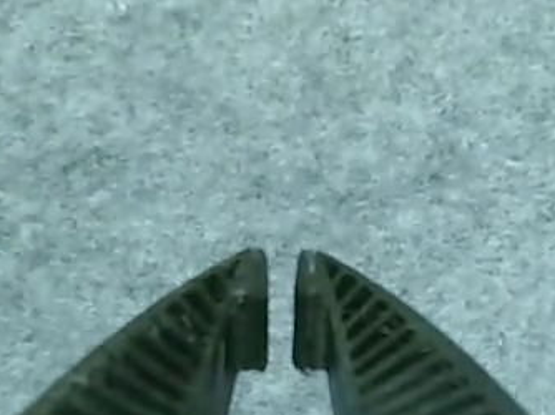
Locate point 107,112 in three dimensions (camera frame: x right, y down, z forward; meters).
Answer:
(-0.037, -0.021, 0.166)

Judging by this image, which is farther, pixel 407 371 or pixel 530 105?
pixel 530 105

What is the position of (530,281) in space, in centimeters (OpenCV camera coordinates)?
(6.0, 1.7, 17.7)

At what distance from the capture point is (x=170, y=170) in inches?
6.61

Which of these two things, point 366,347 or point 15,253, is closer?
point 366,347

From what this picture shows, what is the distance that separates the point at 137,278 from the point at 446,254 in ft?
0.23

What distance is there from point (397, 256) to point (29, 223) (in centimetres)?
8.2

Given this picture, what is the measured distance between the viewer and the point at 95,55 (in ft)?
0.55

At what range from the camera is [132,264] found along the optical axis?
167 millimetres

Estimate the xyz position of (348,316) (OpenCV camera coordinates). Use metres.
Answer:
(0.011, 0.016, 0.114)

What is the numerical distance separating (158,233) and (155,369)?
0.07 meters

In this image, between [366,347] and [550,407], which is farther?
[550,407]

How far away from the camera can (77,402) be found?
0.311ft

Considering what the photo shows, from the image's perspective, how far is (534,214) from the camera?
17.7 centimetres

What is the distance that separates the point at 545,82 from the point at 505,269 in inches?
1.82

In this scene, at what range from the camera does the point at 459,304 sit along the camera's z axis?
17.5 cm

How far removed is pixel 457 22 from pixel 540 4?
0.02m

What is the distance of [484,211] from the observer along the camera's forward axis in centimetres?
17.5

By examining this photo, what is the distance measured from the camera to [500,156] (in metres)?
0.18

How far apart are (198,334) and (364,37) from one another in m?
0.09

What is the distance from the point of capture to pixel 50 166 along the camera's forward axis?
0.542 ft
